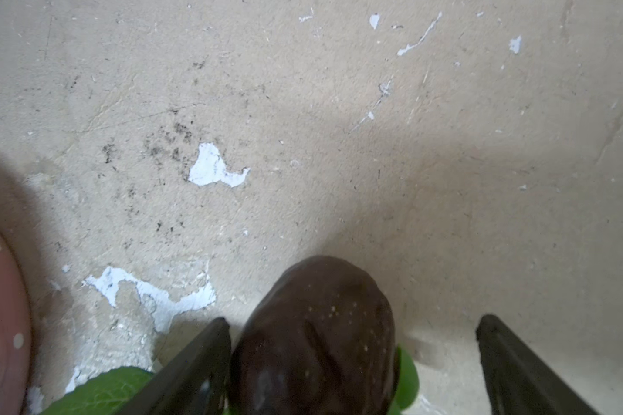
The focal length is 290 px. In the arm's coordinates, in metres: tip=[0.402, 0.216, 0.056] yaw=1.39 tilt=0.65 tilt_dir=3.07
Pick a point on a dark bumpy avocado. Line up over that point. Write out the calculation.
Dark bumpy avocado: at (313, 367)
Spot straight below the gripper: (352, 335)
Error right in the picture: about -0.010 m
Error up in the picture: about -0.004 m
Picture right, in the arm's axes = (cos(yaw), sin(yaw)) = (cos(1.39), sin(1.39)) = (0.180, 0.984)
Picture up, in the arm's axes = (-sin(yaw), cos(yaw)) = (-0.984, 0.180)
Move = error right * picture right + error up * picture up = -0.010 * (0.180, 0.984) + (-0.004) * (-0.984, 0.180) = (0.002, -0.011) m
Target = tip + move = (0.402, 0.216) + (0.002, -0.011) = (0.404, 0.205) m
Length of the move = sqrt(0.002^2 + (-0.011)^2) = 0.011 m
Lined up already (within 0.02 m)? 0.011 < 0.02, so yes
